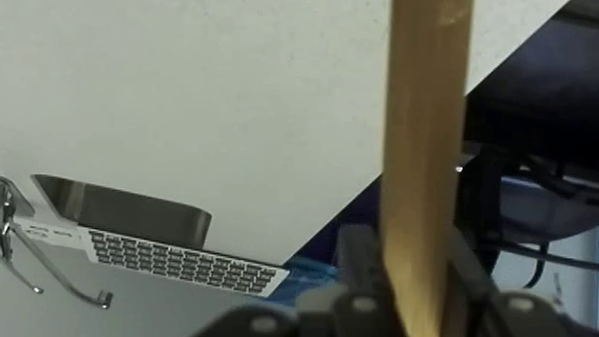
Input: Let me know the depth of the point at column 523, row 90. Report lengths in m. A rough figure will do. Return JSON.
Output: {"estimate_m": 1.96}
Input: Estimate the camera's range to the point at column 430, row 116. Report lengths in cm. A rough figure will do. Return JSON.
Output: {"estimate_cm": 13}
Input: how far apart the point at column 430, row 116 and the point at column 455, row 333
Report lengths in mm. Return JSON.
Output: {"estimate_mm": 46}
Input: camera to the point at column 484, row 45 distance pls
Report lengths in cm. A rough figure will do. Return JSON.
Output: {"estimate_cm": 41}
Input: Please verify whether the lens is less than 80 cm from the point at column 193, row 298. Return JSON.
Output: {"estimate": false}
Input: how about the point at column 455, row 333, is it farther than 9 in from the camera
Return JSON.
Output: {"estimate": false}
